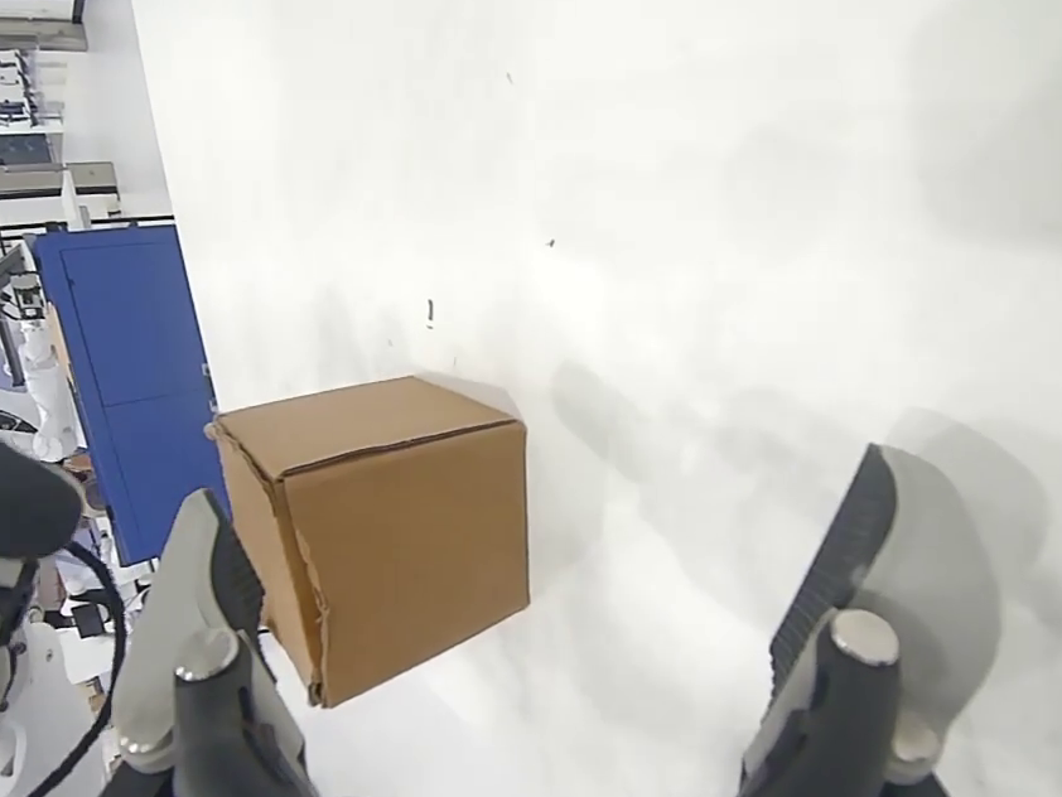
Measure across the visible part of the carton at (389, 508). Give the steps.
Actual size ~ 10.3 cm
Opposite edges: (354, 386), (432, 657)
Size in the image = sqrt((432 - 354)**2 + (657 - 386)**2) = 282 px
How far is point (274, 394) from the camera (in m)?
0.44
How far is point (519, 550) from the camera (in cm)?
22.0
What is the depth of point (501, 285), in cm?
20.0
